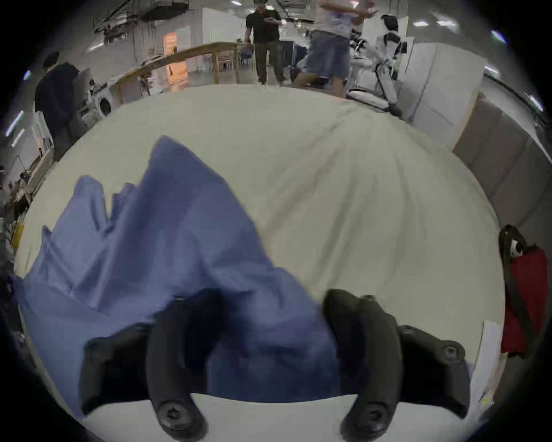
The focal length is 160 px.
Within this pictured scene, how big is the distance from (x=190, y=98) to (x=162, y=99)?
0.203 meters

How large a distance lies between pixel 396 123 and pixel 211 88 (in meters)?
0.654

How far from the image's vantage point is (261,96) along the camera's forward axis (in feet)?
1.128

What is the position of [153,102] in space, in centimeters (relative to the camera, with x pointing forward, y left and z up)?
(39.1, 46.5, 45.2)

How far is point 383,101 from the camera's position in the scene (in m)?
1.262

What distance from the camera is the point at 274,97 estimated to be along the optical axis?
346 mm

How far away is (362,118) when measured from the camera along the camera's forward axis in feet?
1.029

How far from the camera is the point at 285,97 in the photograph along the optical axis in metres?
0.353

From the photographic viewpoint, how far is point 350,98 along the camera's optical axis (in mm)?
1418

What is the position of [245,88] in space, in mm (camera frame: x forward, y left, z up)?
(409, 98, 430)

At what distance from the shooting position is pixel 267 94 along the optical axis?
358mm

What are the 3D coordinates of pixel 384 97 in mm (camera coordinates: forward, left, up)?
(1293, -1307, 1484)

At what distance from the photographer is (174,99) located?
1.204 ft

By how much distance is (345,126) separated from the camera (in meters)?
0.264
